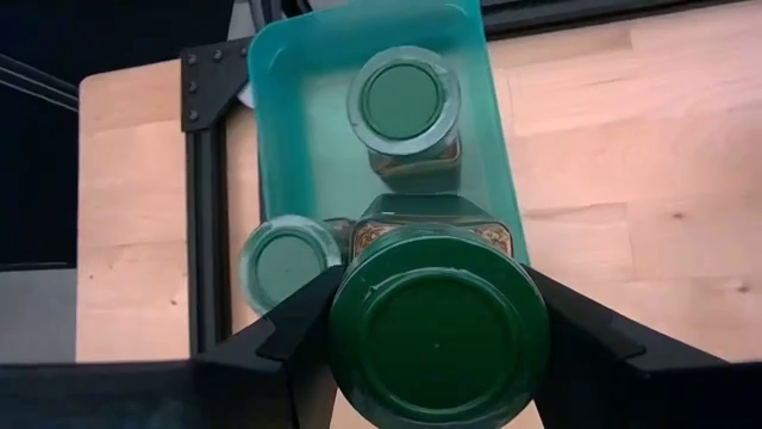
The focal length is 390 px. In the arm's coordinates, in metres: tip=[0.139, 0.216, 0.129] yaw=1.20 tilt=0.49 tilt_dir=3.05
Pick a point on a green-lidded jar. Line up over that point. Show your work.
Green-lidded jar: pixel (437, 328)
Going straight down, the gripper lands at: (419, 285)
Error right in the picture: about 0.006 m
Error up in the picture: about -0.006 m
Picture right, in the arm's axes = (cos(yaw), sin(yaw)) = (cos(1.20), sin(1.20)) = (0.362, 0.932)
Picture up, in the arm's axes = (-sin(yaw), cos(yaw)) = (-0.932, 0.362)
Move = error right * picture right + error up * picture up = 0.006 * (0.362, 0.932) + (-0.006) * (-0.932, 0.362) = (0.008, 0.003) m
Goal = tip + move = (0.139, 0.216) + (0.008, 0.003) = (0.147, 0.219) m
Length of the move = sqrt(0.008^2 + 0.003^2) = 0.009 m
Lined up before moving (within 0.02 m)? 0.009 < 0.02, so yes
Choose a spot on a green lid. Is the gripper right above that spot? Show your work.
Green lid: pixel (289, 252)
Going straight down, the gripper lands at: (419, 285)
Error right in the picture: about -0.052 m
Error up in the picture: about 0.012 m
Picture right, in the arm's axes = (cos(yaw), sin(yaw)) = (cos(1.20), sin(1.20)) = (0.362, 0.932)
Picture up, in the arm's axes = (-sin(yaw), cos(yaw)) = (-0.932, 0.362)
Move = error right * picture right + error up * picture up = -0.052 * (0.362, 0.932) + 0.012 * (-0.932, 0.362) = (-0.030, -0.044) m
Goal = tip + move = (0.139, 0.216) + (-0.030, -0.044) = (0.109, 0.172) m
Length of the move = sqrt((-0.030)^2 + (-0.044)^2) = 0.053 m
Lined up (within 0.02 m)? 0.053 >= 0.02, so no
